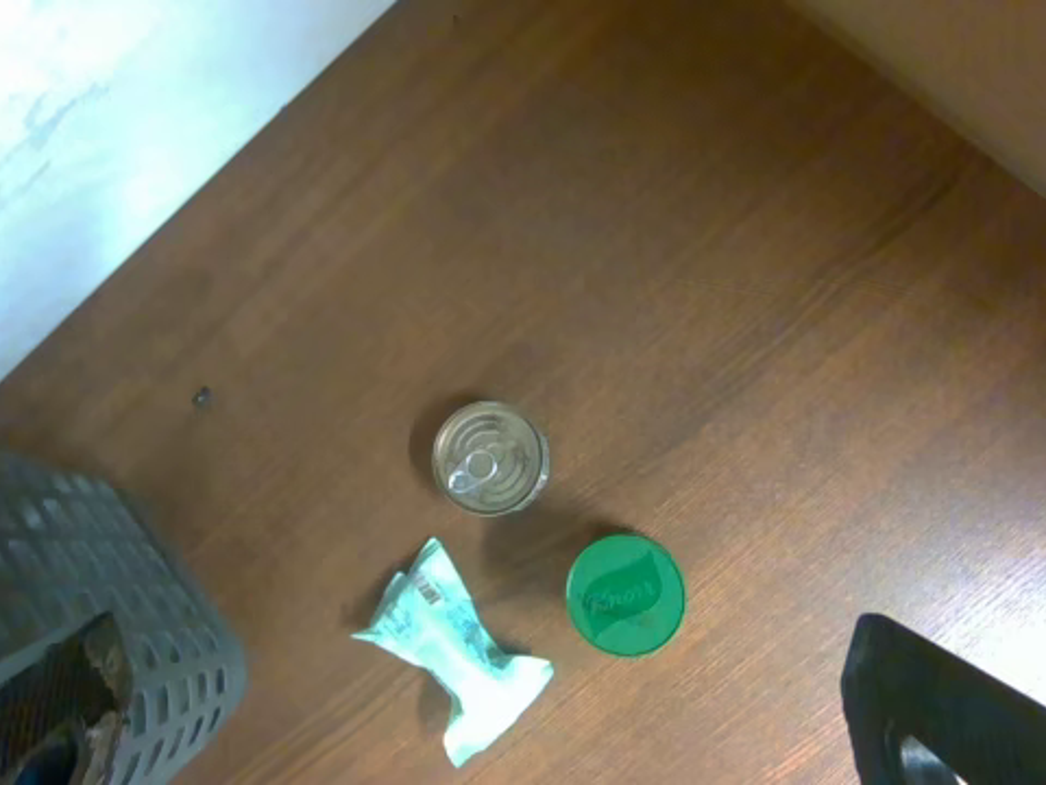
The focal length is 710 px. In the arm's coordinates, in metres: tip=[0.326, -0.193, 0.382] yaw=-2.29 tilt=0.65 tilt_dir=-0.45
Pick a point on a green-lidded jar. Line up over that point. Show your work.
Green-lidded jar: at (624, 589)
Spot straight below the gripper: (606, 559)
Gap right in the image ≈ 0.009 m
Gap up in the image ≈ -0.016 m
Image right, in the arm's axes = (cos(yaw), sin(yaw)) = (cos(-2.29), sin(-2.29)) = (-0.659, -0.752)
Image up, in the arm's axes = (-sin(yaw), cos(yaw)) = (0.752, -0.659)
Move = gap right × image right + gap up × image up = 0.009 × (-0.659, -0.752) + (-0.016) × (0.752, -0.659) = (-0.018, 0.004) m
Goal = tip + move = (0.326, -0.193) + (-0.018, 0.004) = (0.308, -0.189) m
Distance to move = √((-0.018)² + 0.004²) = 0.018 m
Lined up to begin with (within 0.02 m)? 0.018 < 0.02, so yes
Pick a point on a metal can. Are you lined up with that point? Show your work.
Metal can: at (489, 443)
Spot straight below the gripper: (606, 559)
Gap right in the image ≈ -0.078 m
Gap up in the image ≈ 0.073 m
Image right, in the arm's axes = (cos(yaw), sin(yaw)) = (cos(-2.29), sin(-2.29)) = (-0.659, -0.752)
Image up, in the arm's axes = (-sin(yaw), cos(yaw)) = (0.752, -0.659)
Move = gap right × image right + gap up × image up = -0.078 × (-0.659, -0.752) + 0.073 × (0.752, -0.659) = (0.106, 0.011) m
Goal = tip + move = (0.326, -0.193) + (0.106, 0.011) = (0.432, -0.182) m
Distance to move = √(0.106² + 0.011²) = 0.107 m
Lined up (within 0.02 m)? 0.107 ≥ 0.02, so no
